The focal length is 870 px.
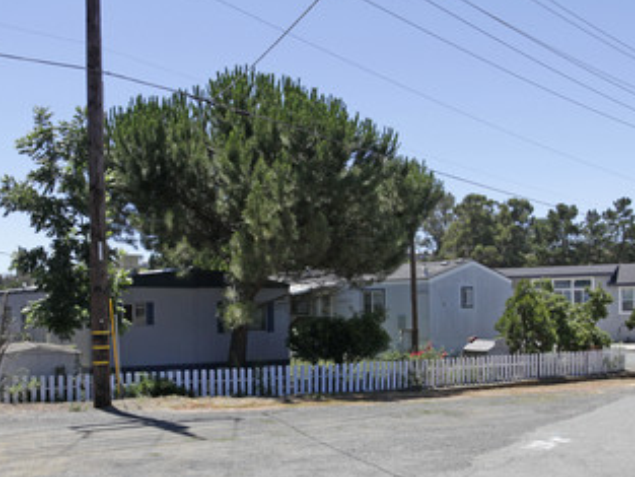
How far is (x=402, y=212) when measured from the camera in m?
23.8

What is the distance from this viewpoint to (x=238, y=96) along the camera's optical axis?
902 inches

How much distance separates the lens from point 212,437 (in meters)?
12.6

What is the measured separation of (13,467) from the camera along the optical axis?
32.1 feet

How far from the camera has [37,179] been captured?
72.2 ft

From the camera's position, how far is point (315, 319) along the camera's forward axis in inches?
1001

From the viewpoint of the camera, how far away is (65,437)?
12.1 meters

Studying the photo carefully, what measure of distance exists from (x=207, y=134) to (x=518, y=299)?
10.8 meters

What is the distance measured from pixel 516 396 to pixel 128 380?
9.16 m

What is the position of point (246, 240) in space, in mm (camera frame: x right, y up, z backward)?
(-1664, -46, -20361)

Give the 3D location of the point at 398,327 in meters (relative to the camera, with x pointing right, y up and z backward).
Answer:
(3.39, -3.80, -38.07)

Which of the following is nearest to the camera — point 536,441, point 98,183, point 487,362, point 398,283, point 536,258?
point 536,441

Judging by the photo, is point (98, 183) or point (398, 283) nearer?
point (98, 183)

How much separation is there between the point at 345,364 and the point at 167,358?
7.12 meters

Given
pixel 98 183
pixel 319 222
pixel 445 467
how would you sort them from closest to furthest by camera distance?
pixel 445 467 → pixel 98 183 → pixel 319 222

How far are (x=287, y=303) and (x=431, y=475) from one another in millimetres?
19287

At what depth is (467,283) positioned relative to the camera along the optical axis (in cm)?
3982

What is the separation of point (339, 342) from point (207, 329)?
475 cm

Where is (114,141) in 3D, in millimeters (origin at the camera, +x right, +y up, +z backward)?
(-5392, 2598, -22831)

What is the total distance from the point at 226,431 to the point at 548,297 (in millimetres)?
16920

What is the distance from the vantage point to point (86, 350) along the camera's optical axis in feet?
77.8

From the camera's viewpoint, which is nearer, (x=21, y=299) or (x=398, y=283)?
(x=21, y=299)

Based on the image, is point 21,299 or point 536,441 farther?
point 21,299
